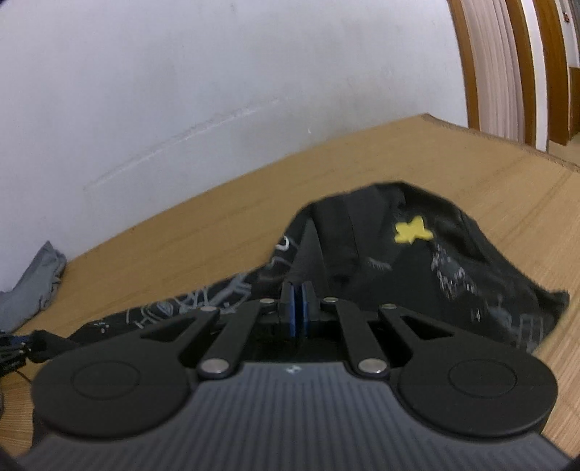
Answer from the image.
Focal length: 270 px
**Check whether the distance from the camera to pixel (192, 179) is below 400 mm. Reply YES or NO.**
NO

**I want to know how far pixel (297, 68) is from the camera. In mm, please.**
approx. 563 mm

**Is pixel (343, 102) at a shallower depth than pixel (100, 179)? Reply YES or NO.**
NO

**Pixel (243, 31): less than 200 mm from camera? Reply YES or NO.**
NO

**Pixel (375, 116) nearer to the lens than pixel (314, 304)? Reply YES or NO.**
NO

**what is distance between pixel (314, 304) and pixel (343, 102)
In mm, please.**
approx. 676 mm

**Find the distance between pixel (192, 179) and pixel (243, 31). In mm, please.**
approx. 387 mm

